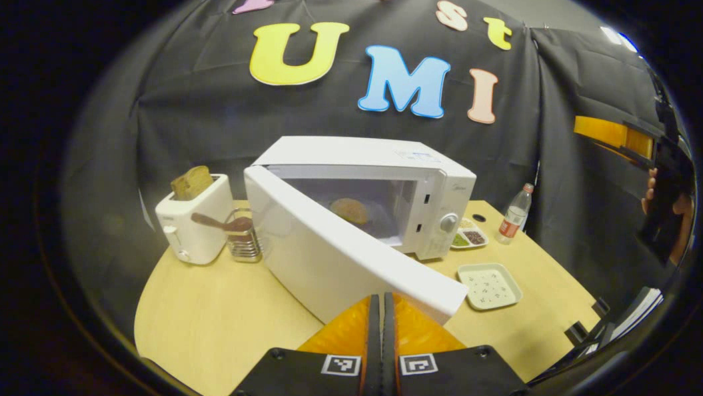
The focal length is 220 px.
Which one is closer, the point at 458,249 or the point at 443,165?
the point at 443,165

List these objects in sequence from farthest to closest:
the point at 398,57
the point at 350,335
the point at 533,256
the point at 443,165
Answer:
the point at 398,57, the point at 533,256, the point at 443,165, the point at 350,335

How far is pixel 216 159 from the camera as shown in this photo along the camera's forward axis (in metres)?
0.664

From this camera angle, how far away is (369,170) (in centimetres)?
37.2

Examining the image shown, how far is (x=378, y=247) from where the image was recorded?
170mm

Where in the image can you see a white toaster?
[192,228]

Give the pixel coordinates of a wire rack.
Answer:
[240, 238]

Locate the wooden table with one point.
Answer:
(208, 331)

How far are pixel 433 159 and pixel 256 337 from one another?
0.566m

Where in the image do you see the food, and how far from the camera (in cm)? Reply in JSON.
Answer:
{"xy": [350, 209], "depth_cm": 57.2}

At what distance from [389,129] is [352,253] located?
0.713 metres

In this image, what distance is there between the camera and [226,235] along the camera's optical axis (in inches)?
17.11

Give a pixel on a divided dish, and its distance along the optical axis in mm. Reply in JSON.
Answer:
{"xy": [466, 238], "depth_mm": 567}

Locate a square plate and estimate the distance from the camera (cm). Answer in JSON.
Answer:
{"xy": [490, 287], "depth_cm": 40.4}

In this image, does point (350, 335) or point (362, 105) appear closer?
point (350, 335)

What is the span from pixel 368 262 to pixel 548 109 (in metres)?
1.194

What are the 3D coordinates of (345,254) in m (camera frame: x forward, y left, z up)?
(0.171, 0.006, -0.053)

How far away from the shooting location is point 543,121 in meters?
0.661

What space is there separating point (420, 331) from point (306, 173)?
324 mm

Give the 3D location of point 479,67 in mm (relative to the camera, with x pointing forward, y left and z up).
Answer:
(662, -548, 688)

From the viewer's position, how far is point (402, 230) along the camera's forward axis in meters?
0.495

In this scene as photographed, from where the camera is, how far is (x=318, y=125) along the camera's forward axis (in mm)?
717

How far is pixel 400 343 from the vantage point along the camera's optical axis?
7.8 cm
